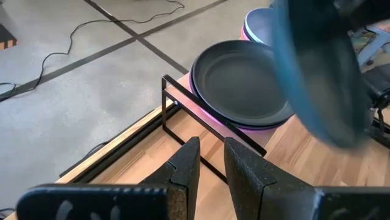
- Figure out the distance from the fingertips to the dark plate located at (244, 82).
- 26.3 cm.
